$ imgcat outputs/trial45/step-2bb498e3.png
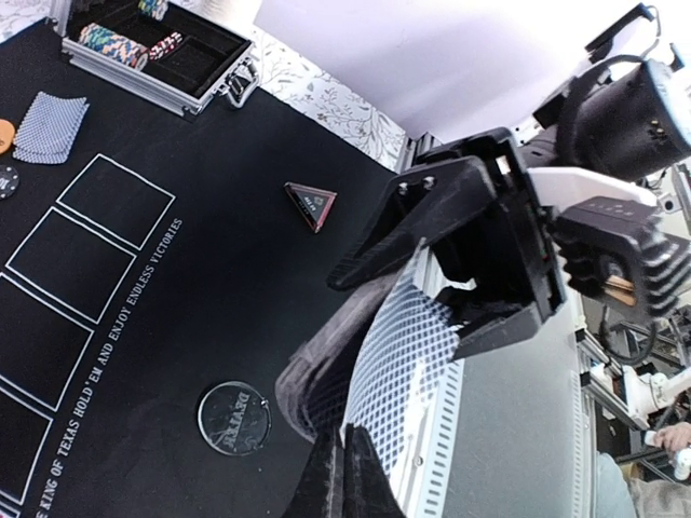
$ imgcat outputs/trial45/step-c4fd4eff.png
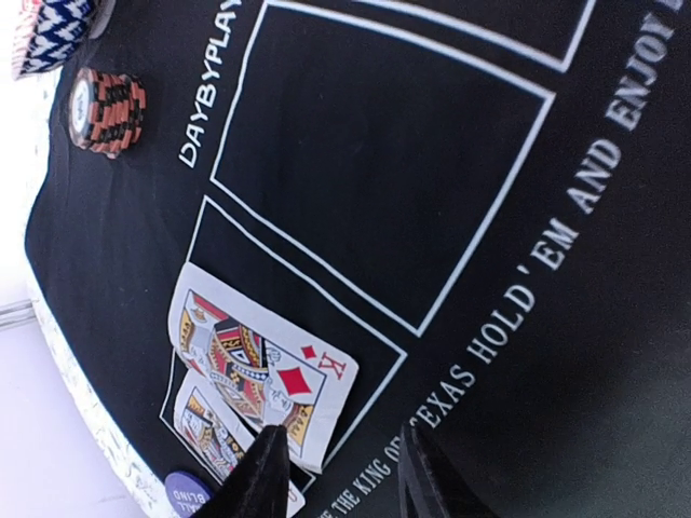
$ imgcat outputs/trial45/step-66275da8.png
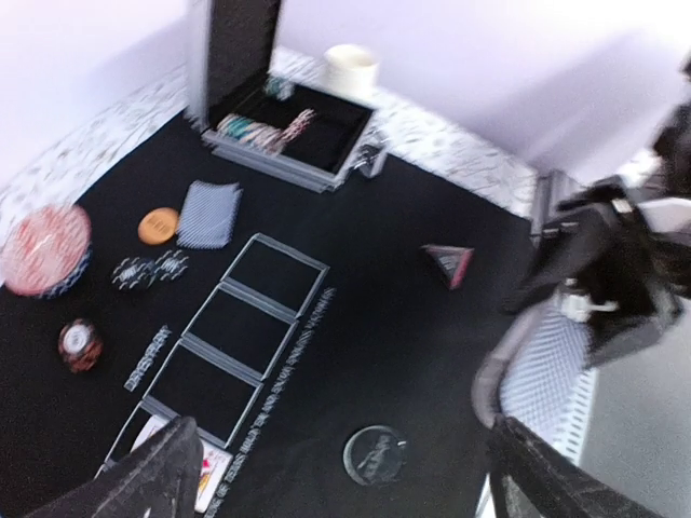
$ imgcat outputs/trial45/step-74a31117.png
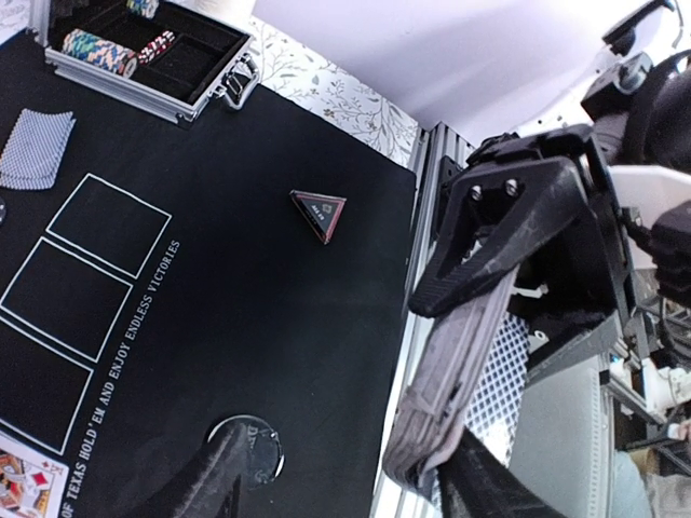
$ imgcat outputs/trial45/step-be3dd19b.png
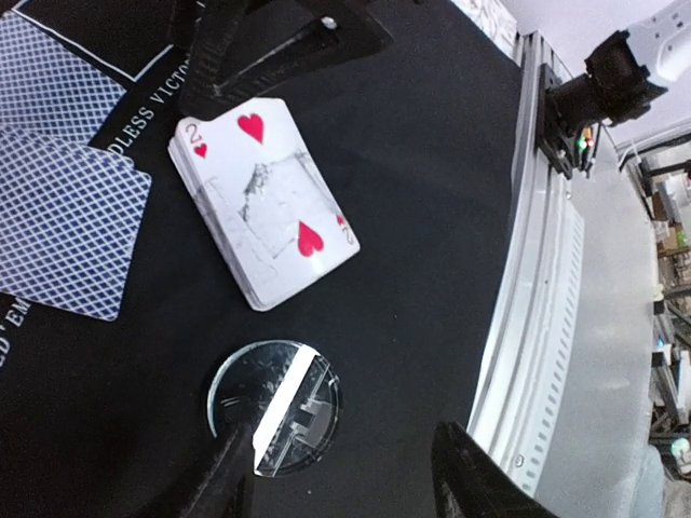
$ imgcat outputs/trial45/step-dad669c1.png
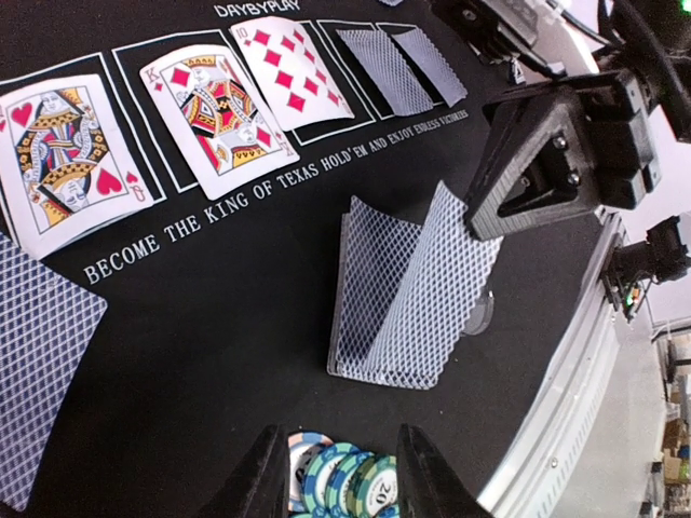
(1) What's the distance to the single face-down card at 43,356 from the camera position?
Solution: It's 0.09 m away.
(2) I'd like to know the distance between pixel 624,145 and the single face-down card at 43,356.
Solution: They're about 0.26 m apart.
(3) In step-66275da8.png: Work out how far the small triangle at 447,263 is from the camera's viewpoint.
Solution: 0.46 m from the camera.
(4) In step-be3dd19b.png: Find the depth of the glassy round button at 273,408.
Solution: About 0.14 m.
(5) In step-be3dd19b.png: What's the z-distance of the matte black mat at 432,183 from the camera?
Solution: 0.23 m or so.
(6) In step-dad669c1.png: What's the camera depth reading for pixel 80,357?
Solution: Looks like 0.10 m.
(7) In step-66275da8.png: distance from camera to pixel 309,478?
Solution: It's roughly 0.30 m from the lens.
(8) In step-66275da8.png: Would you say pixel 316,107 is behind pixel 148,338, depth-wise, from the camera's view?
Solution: Yep.
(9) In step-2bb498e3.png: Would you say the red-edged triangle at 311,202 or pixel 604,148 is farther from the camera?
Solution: the red-edged triangle at 311,202
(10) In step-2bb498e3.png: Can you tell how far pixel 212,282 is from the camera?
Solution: Roughly 0.31 m from the viewpoint.
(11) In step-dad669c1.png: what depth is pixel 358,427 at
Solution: Looks like 0.17 m.
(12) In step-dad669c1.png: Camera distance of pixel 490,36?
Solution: 0.15 m from the camera.
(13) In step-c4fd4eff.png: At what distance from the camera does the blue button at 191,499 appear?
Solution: It's about 0.18 m away.
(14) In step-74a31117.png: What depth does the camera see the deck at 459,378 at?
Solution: 0.09 m from the camera.
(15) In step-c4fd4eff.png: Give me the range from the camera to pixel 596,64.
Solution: It's 0.06 m away.
